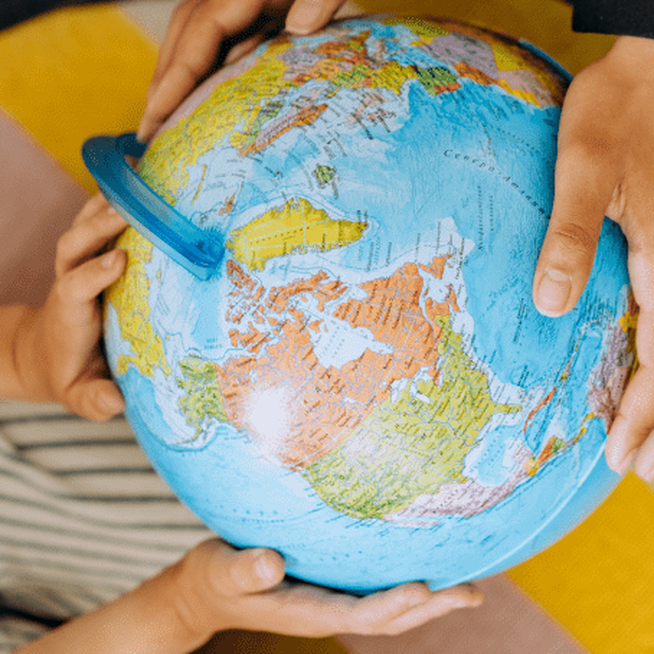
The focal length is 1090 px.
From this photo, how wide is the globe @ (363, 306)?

24.7 cm

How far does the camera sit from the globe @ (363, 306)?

45.4 cm

